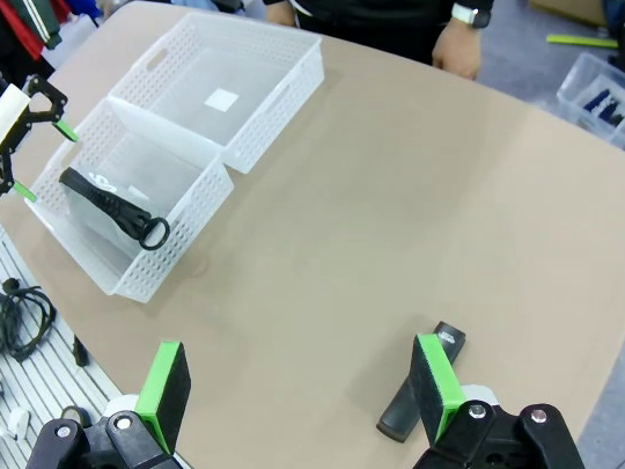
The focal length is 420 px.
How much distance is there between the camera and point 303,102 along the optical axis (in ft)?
1.90

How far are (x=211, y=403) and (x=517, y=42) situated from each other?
6.655ft

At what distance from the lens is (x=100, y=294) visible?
528 mm

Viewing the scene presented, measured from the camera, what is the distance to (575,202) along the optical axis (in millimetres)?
426

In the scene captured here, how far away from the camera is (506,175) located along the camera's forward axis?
462mm

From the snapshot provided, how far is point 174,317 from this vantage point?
19.12 inches

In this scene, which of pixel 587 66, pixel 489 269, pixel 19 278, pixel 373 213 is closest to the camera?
pixel 489 269

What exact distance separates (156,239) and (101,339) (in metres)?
0.17

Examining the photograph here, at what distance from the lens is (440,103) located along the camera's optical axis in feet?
1.74

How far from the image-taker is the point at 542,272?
1.330 feet

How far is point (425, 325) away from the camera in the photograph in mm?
415

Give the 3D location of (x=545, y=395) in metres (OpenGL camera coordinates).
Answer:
(0.232, -0.159, -0.352)

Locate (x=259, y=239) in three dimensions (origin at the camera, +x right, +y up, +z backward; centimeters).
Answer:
(-6.3, -0.6, -50.4)

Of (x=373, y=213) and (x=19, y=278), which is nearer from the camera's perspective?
(x=373, y=213)

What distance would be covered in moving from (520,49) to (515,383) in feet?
6.09

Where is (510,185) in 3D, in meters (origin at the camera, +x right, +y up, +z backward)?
(0.233, 0.056, -0.455)

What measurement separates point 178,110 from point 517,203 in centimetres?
52.1

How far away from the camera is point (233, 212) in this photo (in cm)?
53.1

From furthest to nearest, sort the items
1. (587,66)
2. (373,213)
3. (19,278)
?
1. (587,66)
2. (19,278)
3. (373,213)

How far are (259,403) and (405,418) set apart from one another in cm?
15.4

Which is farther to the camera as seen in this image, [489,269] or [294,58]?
[294,58]

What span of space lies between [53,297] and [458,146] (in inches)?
23.96

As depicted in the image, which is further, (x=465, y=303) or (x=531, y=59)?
(x=531, y=59)
